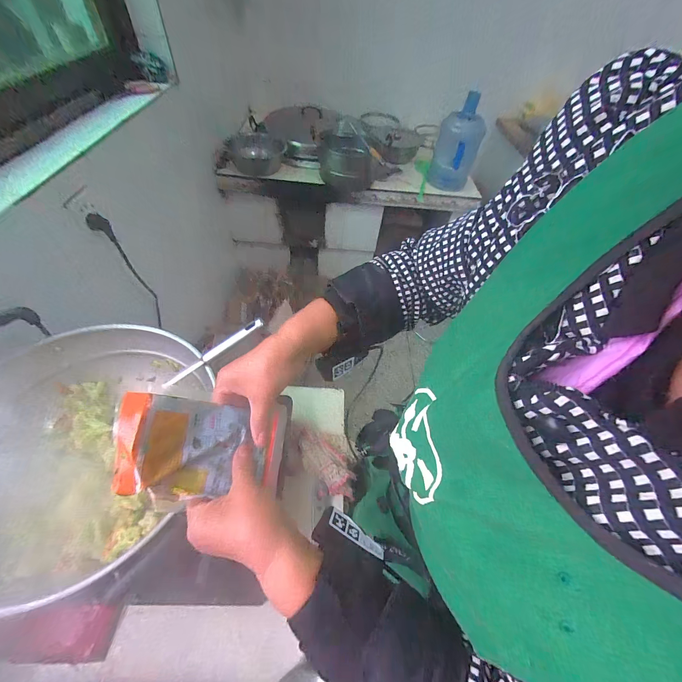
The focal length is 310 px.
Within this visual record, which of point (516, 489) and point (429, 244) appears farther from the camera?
point (429, 244)

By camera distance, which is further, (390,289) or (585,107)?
(390,289)

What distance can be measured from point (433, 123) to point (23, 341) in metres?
2.381

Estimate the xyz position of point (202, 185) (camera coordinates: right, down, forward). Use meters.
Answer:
(-0.679, -0.765, 1.503)

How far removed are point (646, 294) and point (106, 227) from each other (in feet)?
3.163

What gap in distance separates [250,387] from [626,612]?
288 mm

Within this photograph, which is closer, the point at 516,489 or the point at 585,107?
the point at 516,489

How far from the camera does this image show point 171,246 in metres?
1.711

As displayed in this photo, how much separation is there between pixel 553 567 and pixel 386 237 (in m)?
1.755

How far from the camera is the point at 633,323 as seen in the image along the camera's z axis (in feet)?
0.500

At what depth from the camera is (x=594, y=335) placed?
6.54 inches

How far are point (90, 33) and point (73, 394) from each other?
1.307m

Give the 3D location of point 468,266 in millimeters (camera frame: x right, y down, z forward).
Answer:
(123, -72, 296)

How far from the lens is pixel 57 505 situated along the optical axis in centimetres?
42.6

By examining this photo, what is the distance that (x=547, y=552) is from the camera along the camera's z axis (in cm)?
15.0

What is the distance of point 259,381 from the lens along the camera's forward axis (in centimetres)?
31.2

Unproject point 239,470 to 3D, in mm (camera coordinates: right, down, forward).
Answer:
(-100, 127, 302)

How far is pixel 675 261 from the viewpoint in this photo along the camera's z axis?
0.145m

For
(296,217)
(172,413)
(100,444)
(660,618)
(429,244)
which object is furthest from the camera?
(296,217)

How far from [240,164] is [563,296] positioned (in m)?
1.715

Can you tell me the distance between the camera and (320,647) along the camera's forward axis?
0.735 feet

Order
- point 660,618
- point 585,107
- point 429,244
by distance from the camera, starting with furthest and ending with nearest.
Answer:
point 429,244 → point 585,107 → point 660,618

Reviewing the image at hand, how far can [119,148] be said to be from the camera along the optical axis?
1213 millimetres
